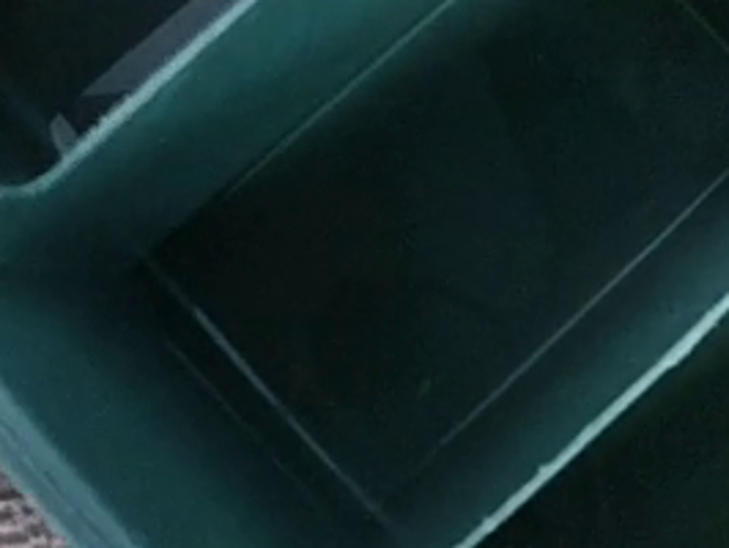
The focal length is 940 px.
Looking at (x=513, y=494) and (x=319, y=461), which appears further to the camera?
(x=319, y=461)

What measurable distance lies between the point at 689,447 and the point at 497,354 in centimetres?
3.9

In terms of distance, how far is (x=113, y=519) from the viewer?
8.1 centimetres

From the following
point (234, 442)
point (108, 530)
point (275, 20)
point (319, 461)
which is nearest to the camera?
point (108, 530)

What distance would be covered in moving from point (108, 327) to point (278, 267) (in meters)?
0.043

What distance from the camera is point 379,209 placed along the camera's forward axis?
163 millimetres

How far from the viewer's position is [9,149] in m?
0.145

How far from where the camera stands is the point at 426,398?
0.160 meters

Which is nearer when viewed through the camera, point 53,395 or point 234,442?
point 53,395

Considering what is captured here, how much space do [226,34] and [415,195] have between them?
2.63 inches

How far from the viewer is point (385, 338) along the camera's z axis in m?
0.161

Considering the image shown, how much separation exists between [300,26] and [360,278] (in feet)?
0.180

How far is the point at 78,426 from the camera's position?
0.090 meters

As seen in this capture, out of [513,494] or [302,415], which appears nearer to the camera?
[513,494]

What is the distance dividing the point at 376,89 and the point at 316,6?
0.154 feet

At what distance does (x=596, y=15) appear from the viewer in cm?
16.4

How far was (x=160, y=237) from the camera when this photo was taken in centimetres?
15.2

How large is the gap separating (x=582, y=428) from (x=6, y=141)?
0.338ft

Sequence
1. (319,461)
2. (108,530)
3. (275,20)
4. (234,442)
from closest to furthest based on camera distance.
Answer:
(108,530) → (275,20) → (234,442) → (319,461)

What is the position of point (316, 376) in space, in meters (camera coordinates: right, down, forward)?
(-0.008, 0.018, 0.161)

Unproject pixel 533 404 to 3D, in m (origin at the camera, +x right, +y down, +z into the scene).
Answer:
(0.024, 0.019, 0.132)

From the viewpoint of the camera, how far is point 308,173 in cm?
16.3

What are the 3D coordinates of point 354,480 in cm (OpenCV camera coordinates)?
(-0.2, 3.6, 16.0)
